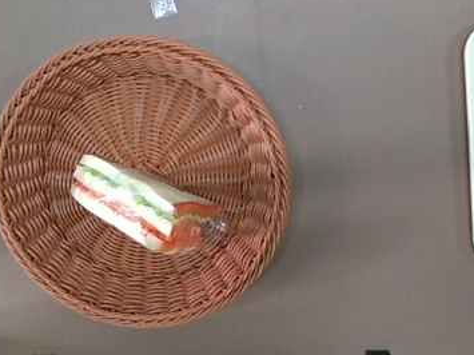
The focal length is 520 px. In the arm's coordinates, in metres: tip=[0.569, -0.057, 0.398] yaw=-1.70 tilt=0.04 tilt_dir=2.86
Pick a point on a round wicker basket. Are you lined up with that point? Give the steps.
Round wicker basket: pixel (44, 128)
Going straight down, the gripper lands at: (235, 145)
Gap right in the image ≈ -0.195 m
Gap up in the image ≈ 0.021 m
Image right, in the arm's axes = (cos(yaw), sin(yaw)) = (cos(-1.70), sin(-1.70)) = (-0.129, -0.992)
Image up, in the arm's axes = (-sin(yaw), cos(yaw)) = (0.992, -0.129)
Move = gap right · image right + gap up · image up = -0.195 · (-0.129, -0.992) + 0.021 · (0.992, -0.129) = (0.046, 0.191) m
Target = tip + move = (0.569, -0.057) + (0.046, 0.191) = (0.615, 0.134) m
Distance to move = √(0.046² + 0.191²) = 0.196 m
Lined up (within 0.02 m)? 0.196 ≥ 0.02, so no
